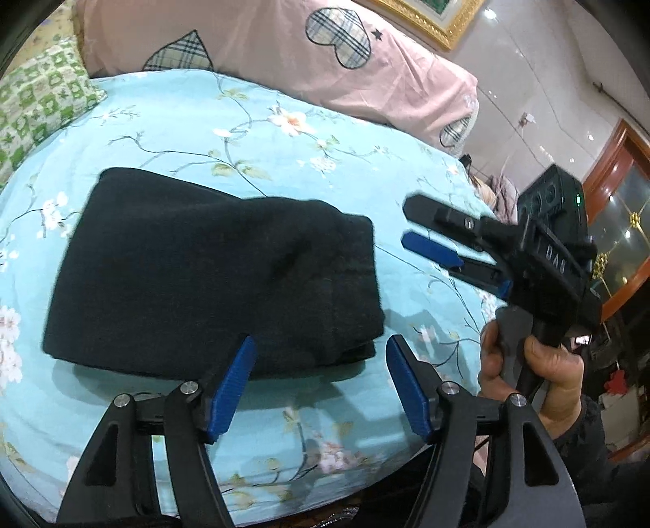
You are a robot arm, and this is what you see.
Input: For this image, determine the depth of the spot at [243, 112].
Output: about 41.2 cm
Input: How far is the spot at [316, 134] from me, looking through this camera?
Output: about 47.2 cm
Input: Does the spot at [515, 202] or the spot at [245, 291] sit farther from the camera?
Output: the spot at [515, 202]
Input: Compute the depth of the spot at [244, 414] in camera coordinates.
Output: about 15.5 cm
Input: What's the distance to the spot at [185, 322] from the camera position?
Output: about 13.6 cm
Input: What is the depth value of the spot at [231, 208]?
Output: about 15.5 cm
